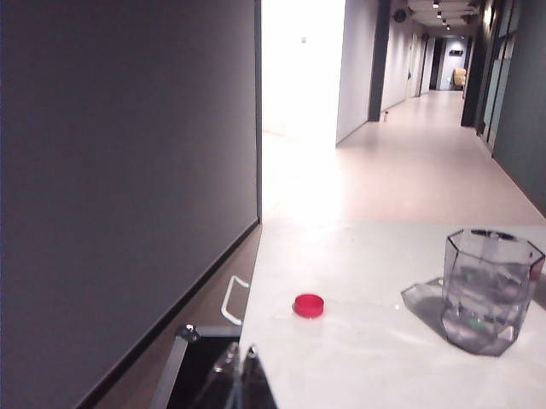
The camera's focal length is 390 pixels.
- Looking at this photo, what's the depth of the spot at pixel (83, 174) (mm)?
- Estimated at 1126 mm.
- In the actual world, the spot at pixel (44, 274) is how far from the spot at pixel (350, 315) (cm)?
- ~92.1 cm
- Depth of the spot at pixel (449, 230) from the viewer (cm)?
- Somewhere near 67.0 cm.
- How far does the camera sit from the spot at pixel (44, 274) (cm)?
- The camera is 102.9 cm from the spot at pixel (44, 274).
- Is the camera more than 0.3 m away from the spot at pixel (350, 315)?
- Yes.
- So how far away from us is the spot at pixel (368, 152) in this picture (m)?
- Its depth is about 4.853 m.
